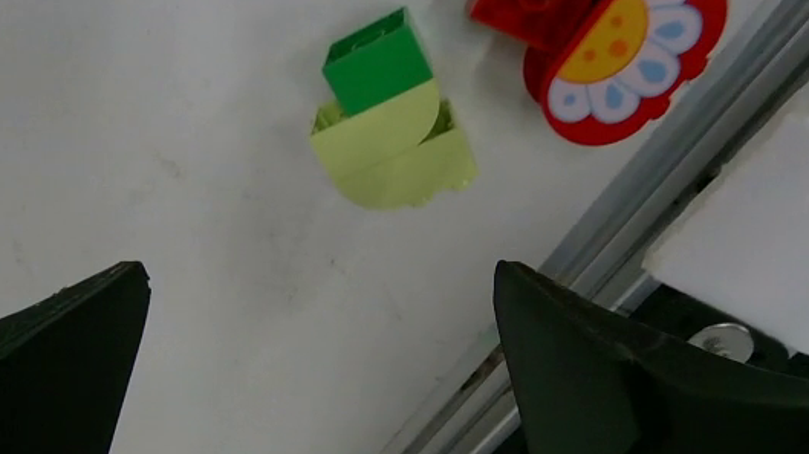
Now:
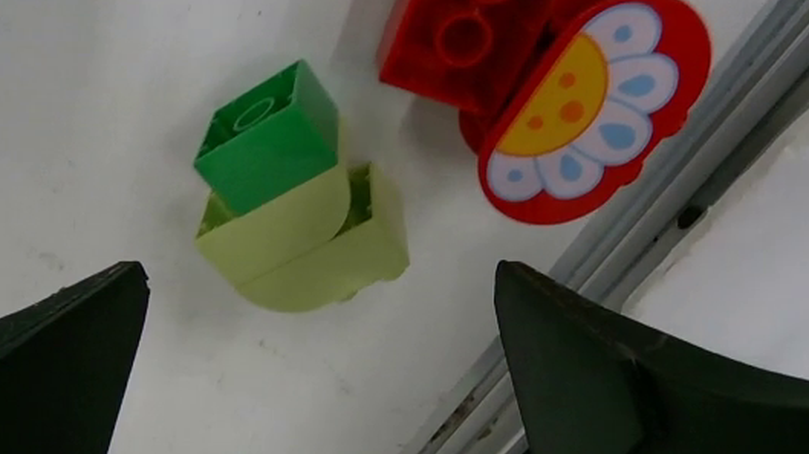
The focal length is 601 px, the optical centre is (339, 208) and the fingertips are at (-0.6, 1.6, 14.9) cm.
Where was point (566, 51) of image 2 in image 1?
out of view
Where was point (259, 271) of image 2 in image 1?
[356, 168]
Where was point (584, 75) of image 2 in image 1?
[630, 18]
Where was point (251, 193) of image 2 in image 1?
[360, 98]
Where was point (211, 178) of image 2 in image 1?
[333, 81]
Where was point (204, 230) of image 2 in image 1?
[316, 130]
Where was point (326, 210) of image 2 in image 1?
[417, 118]
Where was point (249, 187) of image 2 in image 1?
[359, 93]
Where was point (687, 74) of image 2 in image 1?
[709, 23]
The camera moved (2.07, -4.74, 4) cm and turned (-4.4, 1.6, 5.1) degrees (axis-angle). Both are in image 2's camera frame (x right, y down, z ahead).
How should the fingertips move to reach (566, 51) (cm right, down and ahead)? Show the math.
Same point in image 1: out of view, so can't triangulate
Estimated depth ~ 13.2 cm
Right of the camera = (x - centre x) * depth / focal length = (566 - 339) * 13.2 / 601 = 5.0 cm
Down from the camera = (y - centre y) * depth / focal length = (51 - 208) * 13.2 / 601 = -3.4 cm
From the fingertips = (right, down, depth) - fingertips = (5.0, -3.4, 13.2) - (-0.6, 1.6, 14.9) = (5.6, -5.0, -1.7) cm
Is that point where the fingertips would close? no
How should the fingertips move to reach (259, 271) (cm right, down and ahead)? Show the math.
Same point in image 1: (356, 168)
Lens distortion: small
With the camera's turn undone = (356, 168) rotated by (4.4, -1.6, -5.1) degrees = (334, 121)
Shift in y = 121 - 271 = -150 px
Pixels from centre = 121 - 208 = -87 px
Depth = (focal length * move down - pixels from centre * move ahead) / shift = (601 * (-4.74) - (-87) * 4) / (-150) = (-2848.74 - (-348)) / (-150) = -2500.74 / (-150) = 16.7 cm
Right of the camera = (x - centre x) * depth / focal length = (259 - 339) * 16.7 / 601 = -2.2 cm
Down from the camera = (y - centre y) * depth / focal length = (271 - 208) * 16.7 / 601 = 1.8 cm
From the fingertips = (right, down, depth) - fingertips = (-2.2, 1.8, 16.7) - (-0.6, 1.6, 14.9) = (-1.6, 0.2, 1.8) cm
Is that point where the fingertips would close? maybe
